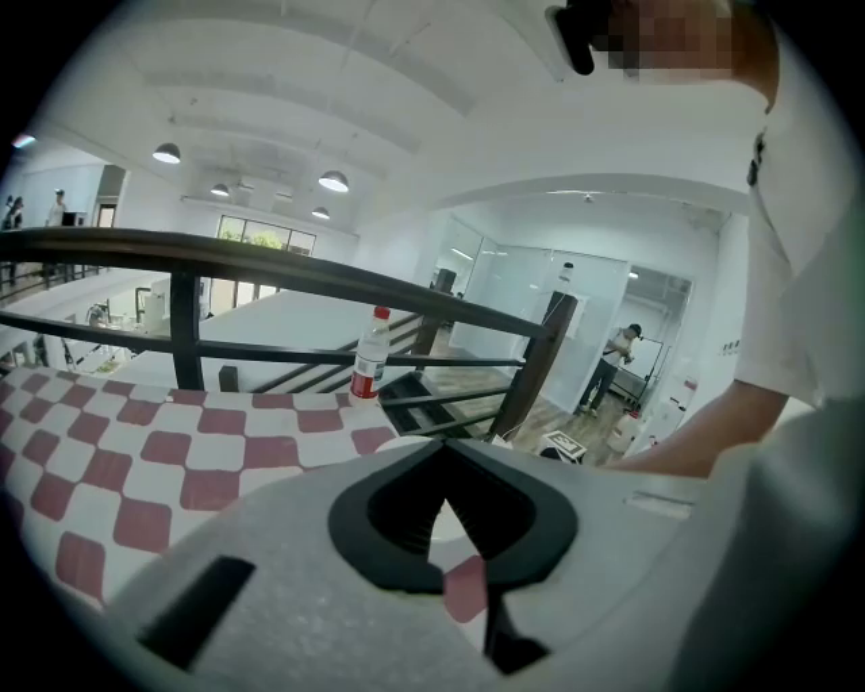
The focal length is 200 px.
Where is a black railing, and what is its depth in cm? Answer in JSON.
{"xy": [269, 269], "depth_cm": 33.9}
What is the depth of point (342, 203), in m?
4.54
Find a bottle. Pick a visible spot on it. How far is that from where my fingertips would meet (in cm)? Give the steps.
Where the fingertips would meet: at (452, 438), depth: about 11.0 cm
Bottle: at (368, 356), depth: about 40.9 cm
Ahead = object depth - fingertip depth = 40.9 - 11.0 = 29.9 cm
Right of the fingertips: about -15.3 cm
Down from the fingertips: about -2.9 cm
Straight-line distance = sqrt(ahead^2 + right^2 + down^2) = sqrt(29.9^2 + (-15.3)^2 + (-2.9)^2) = 33.7 cm
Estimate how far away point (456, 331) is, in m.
4.45
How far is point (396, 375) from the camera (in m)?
2.53
